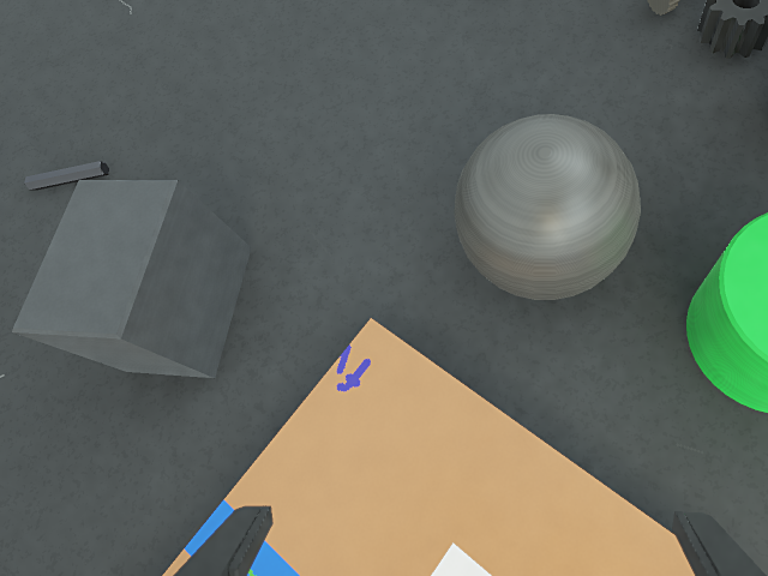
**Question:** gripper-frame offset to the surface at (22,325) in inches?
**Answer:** 4.9in left / 0.6in up / 2.1in forward.

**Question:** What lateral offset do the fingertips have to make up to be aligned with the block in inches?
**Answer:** 3.7in left.

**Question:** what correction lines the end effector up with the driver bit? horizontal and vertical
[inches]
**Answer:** 6.8in left / 1.9in up.

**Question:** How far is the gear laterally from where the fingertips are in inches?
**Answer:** 3.8in right.

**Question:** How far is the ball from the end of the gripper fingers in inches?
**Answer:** 2.9in.

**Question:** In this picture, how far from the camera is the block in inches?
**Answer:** 5.8in.

